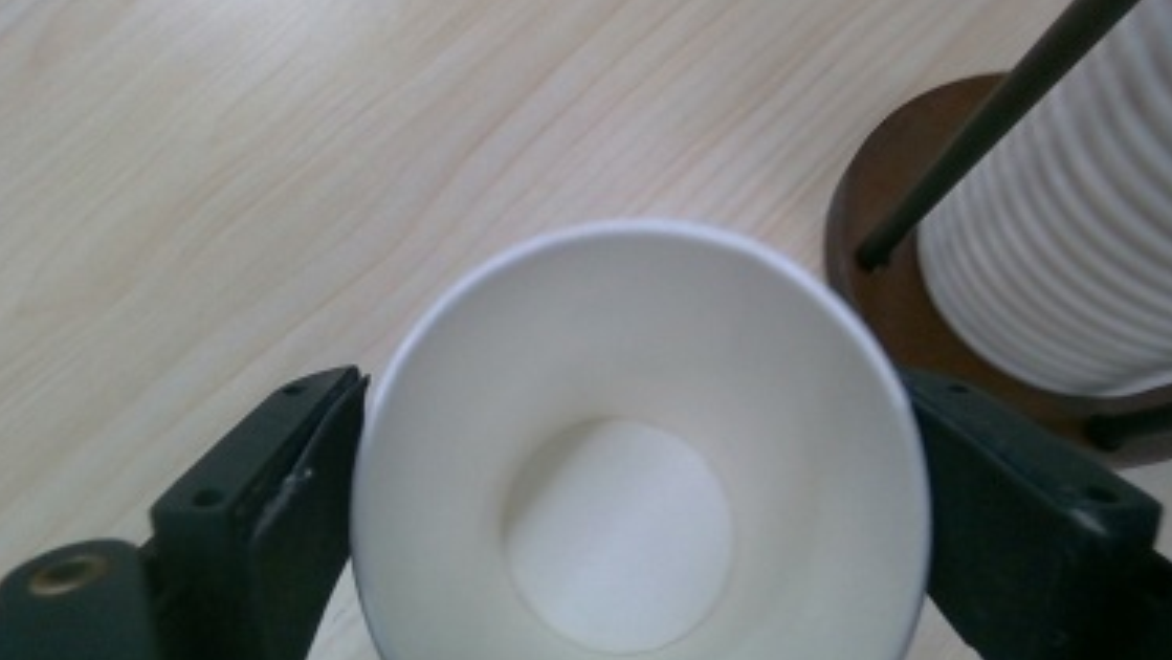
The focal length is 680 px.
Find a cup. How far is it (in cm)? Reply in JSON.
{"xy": [736, 441], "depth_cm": 11.8}
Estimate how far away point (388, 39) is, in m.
0.20
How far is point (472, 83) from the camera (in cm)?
19.7
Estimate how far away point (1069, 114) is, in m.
0.11
